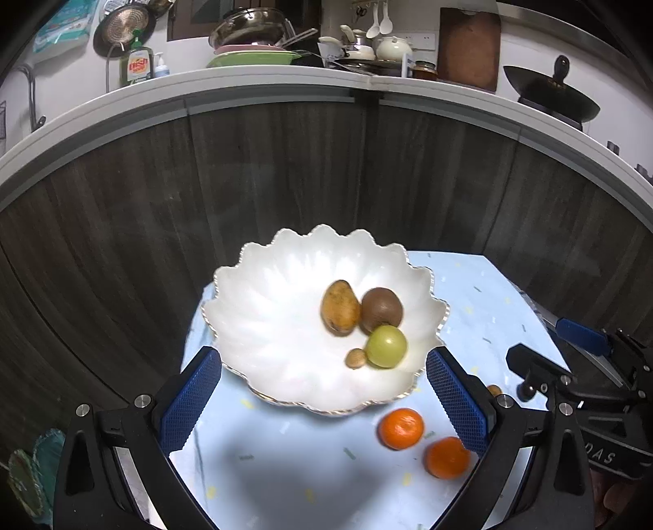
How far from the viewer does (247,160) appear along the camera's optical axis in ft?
1.374

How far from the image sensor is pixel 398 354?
25.4 centimetres

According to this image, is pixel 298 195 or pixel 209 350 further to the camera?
pixel 298 195

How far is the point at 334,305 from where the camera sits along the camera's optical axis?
0.997ft

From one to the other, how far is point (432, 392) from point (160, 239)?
48.0 cm

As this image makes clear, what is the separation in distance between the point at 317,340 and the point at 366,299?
0.262 ft

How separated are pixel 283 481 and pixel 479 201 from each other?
585 millimetres

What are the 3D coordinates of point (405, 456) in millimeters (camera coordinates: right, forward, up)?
(85, 200, -185)

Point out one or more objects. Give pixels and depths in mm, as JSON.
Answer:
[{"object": "white scalloped bowl", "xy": [261, 309], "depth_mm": 332}]

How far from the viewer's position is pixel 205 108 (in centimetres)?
30.7

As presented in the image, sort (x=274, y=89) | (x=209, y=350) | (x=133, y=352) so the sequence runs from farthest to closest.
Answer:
(x=133, y=352)
(x=274, y=89)
(x=209, y=350)

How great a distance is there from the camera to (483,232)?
47.2 cm

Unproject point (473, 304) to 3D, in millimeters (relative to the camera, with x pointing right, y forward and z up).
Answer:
(250, 363, -45)

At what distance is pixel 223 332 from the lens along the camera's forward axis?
257 millimetres

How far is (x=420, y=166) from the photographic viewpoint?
51.8cm

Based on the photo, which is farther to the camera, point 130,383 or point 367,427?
point 130,383

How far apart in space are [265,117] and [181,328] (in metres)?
0.478

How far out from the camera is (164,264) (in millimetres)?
401
